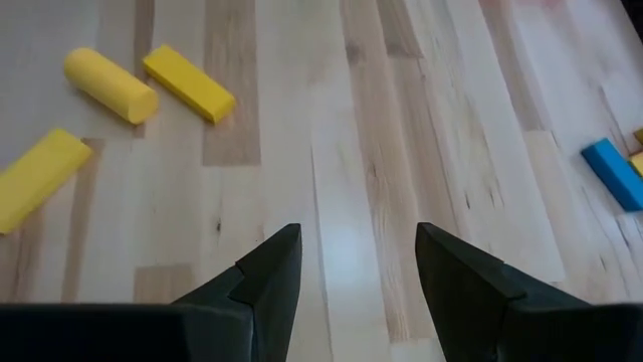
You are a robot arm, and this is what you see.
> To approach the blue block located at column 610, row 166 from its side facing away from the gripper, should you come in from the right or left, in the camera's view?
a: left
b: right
b: right
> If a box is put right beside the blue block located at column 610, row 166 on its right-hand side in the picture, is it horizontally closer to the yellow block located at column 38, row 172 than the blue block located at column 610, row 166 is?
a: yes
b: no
b: no
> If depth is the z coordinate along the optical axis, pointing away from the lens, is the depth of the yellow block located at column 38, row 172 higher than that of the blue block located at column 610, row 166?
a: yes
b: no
b: no
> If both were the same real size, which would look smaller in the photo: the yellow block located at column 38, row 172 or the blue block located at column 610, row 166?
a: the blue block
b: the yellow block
a: the blue block
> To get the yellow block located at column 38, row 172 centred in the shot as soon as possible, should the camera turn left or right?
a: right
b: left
b: left
